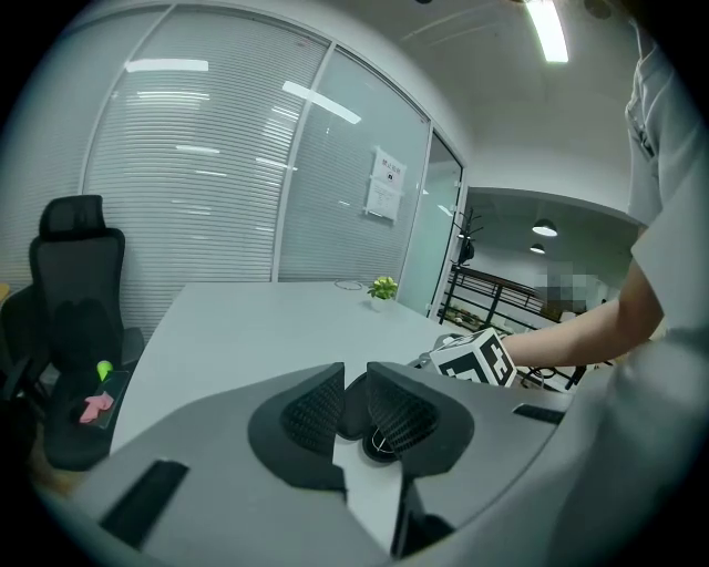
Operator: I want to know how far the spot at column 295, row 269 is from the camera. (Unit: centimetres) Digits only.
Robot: 91.7
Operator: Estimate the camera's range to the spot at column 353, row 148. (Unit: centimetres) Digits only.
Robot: 86.4
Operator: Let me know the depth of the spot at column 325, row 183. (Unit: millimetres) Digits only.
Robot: 849
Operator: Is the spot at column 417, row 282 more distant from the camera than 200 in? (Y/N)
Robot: N.
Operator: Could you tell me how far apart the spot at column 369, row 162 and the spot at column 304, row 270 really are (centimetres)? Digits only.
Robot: 81.9
